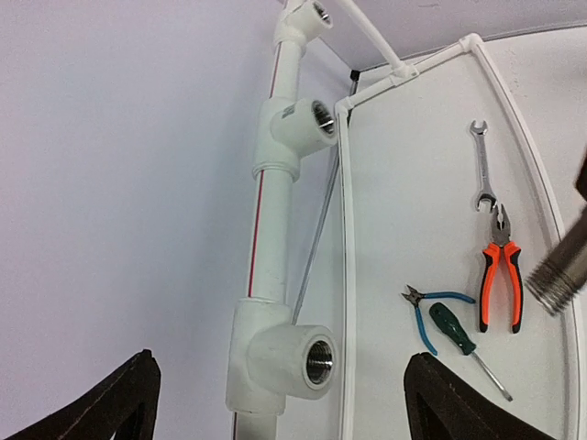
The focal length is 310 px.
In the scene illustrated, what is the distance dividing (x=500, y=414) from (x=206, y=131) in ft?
1.882

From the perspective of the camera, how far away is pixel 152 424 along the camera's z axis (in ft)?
0.282

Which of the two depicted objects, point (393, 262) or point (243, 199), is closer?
point (393, 262)

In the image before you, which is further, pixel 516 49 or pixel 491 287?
pixel 516 49

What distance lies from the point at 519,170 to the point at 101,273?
0.697 m

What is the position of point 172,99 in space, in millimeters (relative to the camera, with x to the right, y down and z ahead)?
(-199, -205, 504)

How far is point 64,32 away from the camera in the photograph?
0.363m

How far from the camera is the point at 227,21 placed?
56.8 cm

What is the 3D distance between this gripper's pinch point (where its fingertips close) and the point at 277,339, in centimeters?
5.3

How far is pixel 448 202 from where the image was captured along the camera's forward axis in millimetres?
501

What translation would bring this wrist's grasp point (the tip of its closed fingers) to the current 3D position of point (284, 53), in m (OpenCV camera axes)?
(0.000, -0.198, 0.163)

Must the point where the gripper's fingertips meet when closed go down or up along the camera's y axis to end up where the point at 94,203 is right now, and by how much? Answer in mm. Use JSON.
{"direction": "up", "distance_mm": 71}

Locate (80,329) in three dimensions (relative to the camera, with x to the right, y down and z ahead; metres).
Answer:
(-0.325, 0.181, 0.400)

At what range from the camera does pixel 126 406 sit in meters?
0.073

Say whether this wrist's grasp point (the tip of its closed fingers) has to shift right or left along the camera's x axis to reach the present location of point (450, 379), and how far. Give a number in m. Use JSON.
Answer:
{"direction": "right", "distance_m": 0.047}

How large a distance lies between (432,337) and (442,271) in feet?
0.361

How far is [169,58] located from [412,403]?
0.592 metres

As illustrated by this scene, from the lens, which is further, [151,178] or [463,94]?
[463,94]

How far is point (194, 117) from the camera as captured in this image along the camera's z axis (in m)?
0.534

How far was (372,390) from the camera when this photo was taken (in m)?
0.471

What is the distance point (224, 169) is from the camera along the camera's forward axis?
57.8cm

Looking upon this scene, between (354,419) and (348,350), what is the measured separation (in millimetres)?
133

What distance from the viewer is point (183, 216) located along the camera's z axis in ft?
1.726

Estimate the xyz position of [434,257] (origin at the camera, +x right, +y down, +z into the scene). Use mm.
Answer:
(253, 71, 486)

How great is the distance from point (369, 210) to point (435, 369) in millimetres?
564
